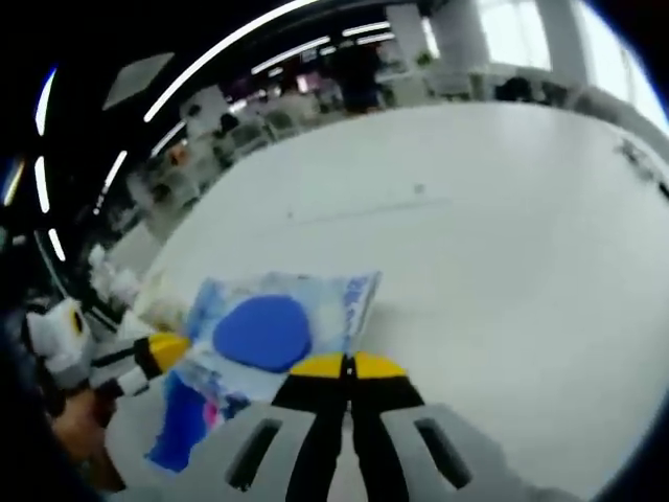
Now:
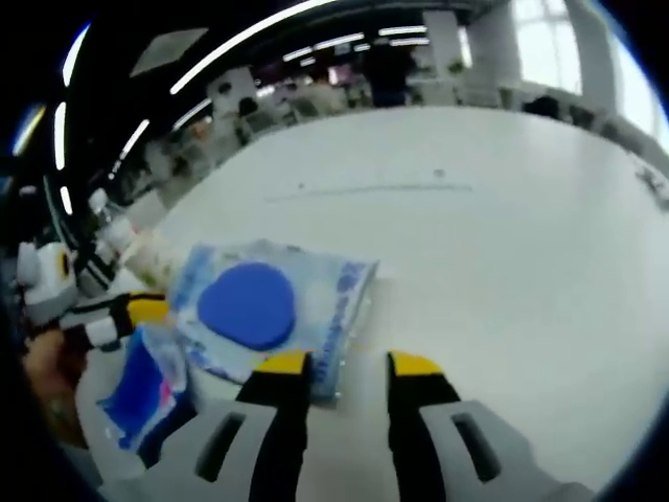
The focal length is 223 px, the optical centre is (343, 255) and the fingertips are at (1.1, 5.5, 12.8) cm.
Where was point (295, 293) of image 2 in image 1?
[308, 317]
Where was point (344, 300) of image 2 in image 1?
[351, 313]
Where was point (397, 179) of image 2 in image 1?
[381, 198]
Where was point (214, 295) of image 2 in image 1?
[230, 327]
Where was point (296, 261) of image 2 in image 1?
[304, 286]
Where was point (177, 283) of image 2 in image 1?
[188, 320]
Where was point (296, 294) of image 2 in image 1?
[309, 318]
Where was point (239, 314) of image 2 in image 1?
[258, 342]
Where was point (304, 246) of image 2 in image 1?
[311, 273]
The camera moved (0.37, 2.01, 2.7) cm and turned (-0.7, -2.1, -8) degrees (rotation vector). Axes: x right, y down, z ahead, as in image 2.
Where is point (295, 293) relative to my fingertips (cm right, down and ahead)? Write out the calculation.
Match in image 1: (308, 317)
Lens distortion: too large to triangulate
Estimated depth ~ 16.1 cm
Right of the camera = (x - centre x) * depth / focal length = (295 - 343) * 16.1 / 223 = -3.5 cm
Down from the camera = (y - centre y) * depth / focal length = (293 - 255) * 16.1 / 223 = 2.7 cm
From the fingertips = (right, down, depth) - fingertips = (-3.5, 2.7, 16.1) - (1.1, 5.5, 12.8) = (-4.6, -2.8, 3.3) cm
Between the fingers? no
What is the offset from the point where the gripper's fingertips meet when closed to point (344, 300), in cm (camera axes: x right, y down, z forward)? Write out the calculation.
Match in image 1: (351, 313)
Lens distortion: too large to triangulate
Estimated depth ~ 14.0 cm
Right of the camera = (x - centre x) * depth / focal length = (344 - 343) * 14.0 / 223 = 0.1 cm
Down from the camera = (y - centre y) * depth / focal length = (300 - 255) * 14.0 / 223 = 2.8 cm
From the fingertips = (right, down, depth) - fingertips = (0.1, 2.8, 14.0) - (1.1, 5.5, 12.8) = (-1.0, -2.7, 1.2) cm
Between the fingers? no
